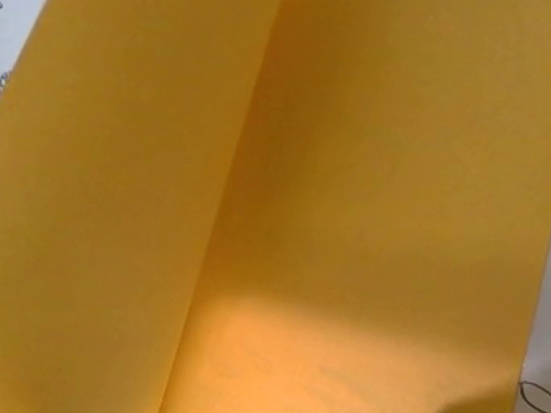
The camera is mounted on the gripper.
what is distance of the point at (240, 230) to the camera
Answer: 107 millimetres.
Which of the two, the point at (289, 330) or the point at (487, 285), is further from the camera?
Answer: The point at (289, 330).
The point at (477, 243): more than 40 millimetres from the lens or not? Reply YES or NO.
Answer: YES.
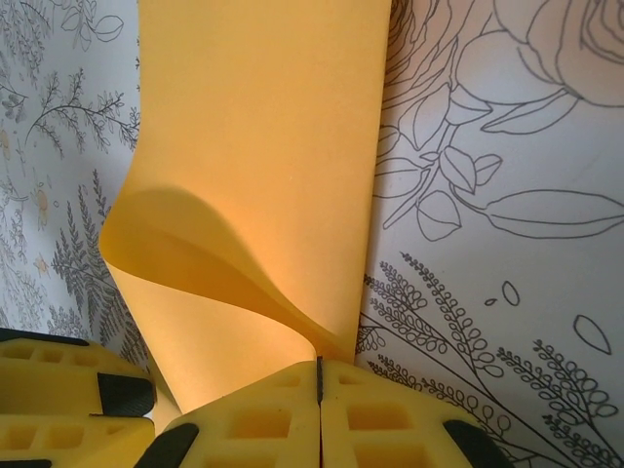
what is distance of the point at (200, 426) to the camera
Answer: 62 millimetres.
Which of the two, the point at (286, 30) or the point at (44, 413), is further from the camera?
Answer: The point at (44, 413).
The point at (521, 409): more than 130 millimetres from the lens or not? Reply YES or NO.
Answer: NO.
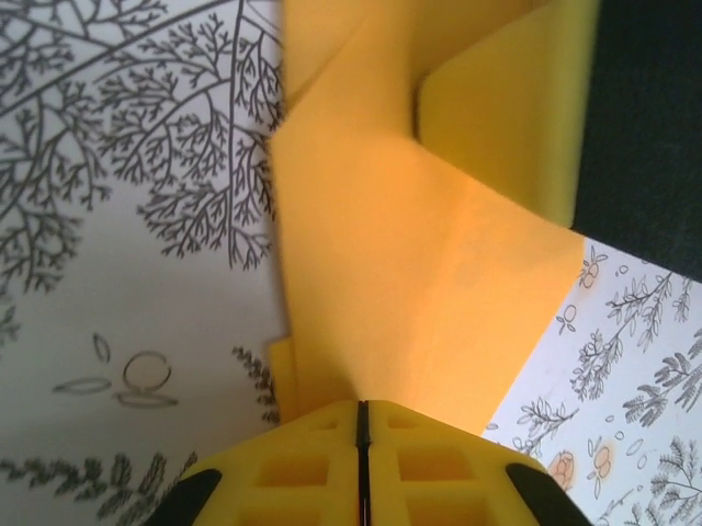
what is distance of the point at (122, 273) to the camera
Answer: 71 millimetres.
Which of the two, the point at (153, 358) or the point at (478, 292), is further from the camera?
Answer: The point at (478, 292).
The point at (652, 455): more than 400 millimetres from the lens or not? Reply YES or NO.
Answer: NO.
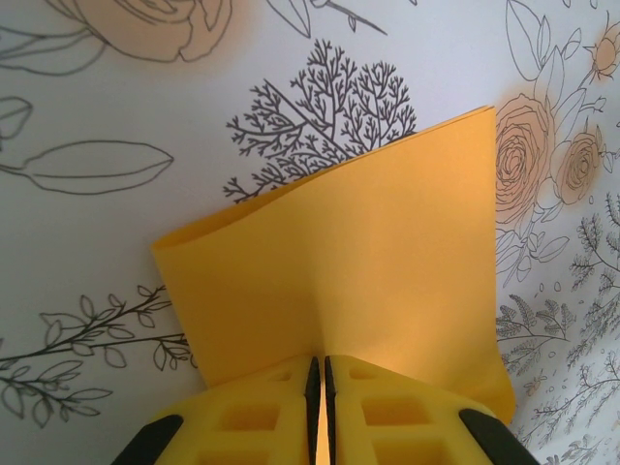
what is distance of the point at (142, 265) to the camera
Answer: 66 millimetres.
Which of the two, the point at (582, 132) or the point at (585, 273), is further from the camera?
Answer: The point at (585, 273).
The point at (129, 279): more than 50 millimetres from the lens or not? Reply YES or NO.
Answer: YES.
